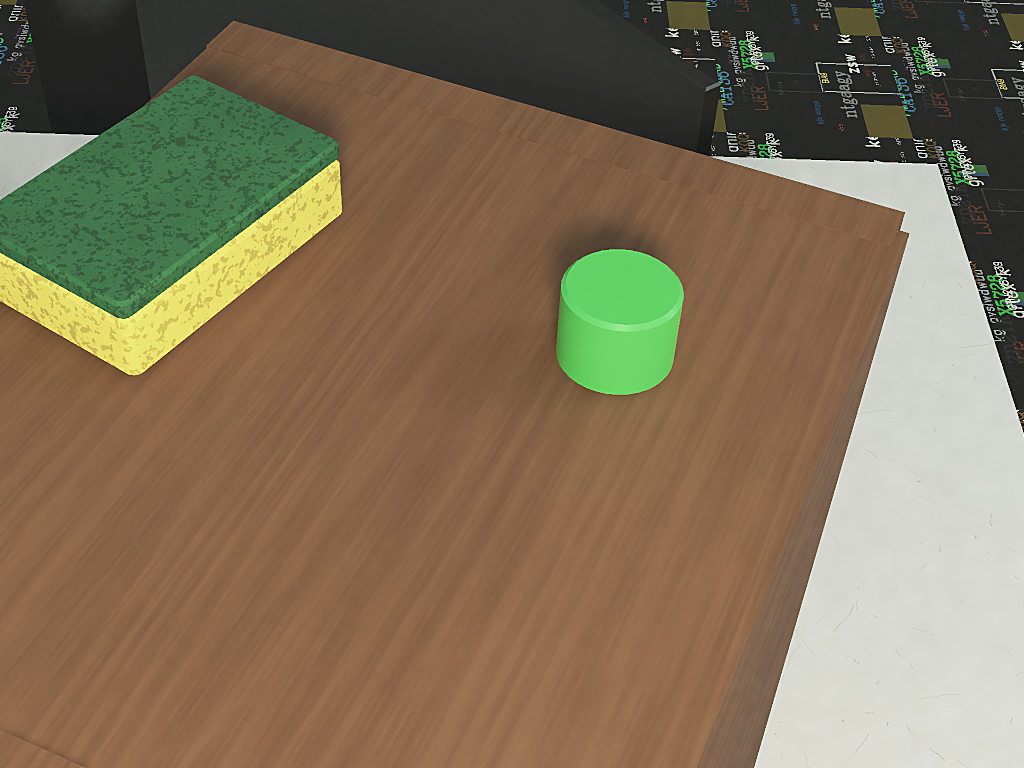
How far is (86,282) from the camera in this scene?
0.38 metres

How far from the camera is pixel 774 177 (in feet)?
1.52

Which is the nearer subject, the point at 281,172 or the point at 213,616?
the point at 213,616

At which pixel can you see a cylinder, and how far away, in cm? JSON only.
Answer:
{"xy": [618, 321], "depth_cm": 37.8}

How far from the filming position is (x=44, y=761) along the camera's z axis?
0.31 meters

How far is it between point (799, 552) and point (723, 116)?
2056 millimetres

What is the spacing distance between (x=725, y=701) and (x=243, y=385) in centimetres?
14.8

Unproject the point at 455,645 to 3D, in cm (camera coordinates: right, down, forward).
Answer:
(-1.3, 5.9, 33.8)

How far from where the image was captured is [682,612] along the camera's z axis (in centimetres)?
34.6

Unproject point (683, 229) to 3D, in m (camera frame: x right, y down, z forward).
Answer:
(0.051, -0.046, 0.445)

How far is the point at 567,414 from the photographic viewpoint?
0.39 meters

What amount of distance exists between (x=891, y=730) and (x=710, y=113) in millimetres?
471

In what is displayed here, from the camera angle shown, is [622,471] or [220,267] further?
[220,267]

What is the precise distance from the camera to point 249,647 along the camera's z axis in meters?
0.34

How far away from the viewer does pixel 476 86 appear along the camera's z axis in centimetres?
69.7

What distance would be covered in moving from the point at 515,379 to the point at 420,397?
26 mm

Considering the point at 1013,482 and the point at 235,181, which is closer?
the point at 235,181

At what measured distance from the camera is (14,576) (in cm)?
34.7
